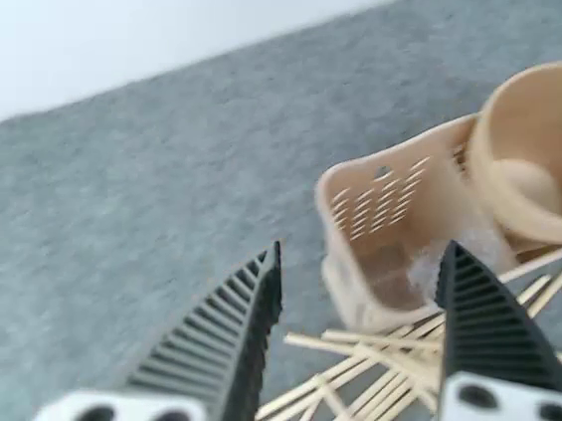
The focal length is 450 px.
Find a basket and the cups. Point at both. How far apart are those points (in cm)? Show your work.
Basket: at (393, 233), depth ≈ 34.6 cm
Cups: at (557, 146), depth ≈ 24.3 cm
Gap in the image plane ≈ 9.2 cm
Depth gap = 34.6 - 24.3 = 10.3 cm
Distance = sqrt(gap in the image plane^2 + depth gap^2) = sqrt(9.2^2 + 10.3^2) = 13.8 cm
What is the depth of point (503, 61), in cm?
42.6
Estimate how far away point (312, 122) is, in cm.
40.4
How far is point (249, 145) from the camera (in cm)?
39.6
